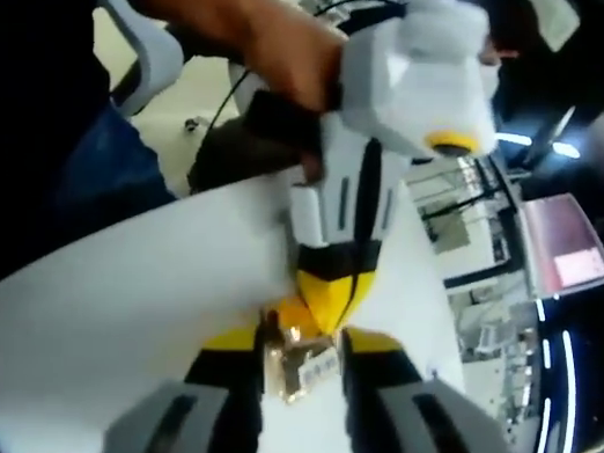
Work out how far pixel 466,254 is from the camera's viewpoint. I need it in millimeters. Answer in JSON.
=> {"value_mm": 1510}
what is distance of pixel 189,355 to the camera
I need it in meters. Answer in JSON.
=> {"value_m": 0.096}
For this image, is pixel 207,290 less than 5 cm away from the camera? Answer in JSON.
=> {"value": false}
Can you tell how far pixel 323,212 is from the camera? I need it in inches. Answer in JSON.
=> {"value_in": 4.6}
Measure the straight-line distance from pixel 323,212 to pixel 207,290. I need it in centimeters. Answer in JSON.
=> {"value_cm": 7.0}
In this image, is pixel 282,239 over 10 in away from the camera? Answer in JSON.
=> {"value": false}
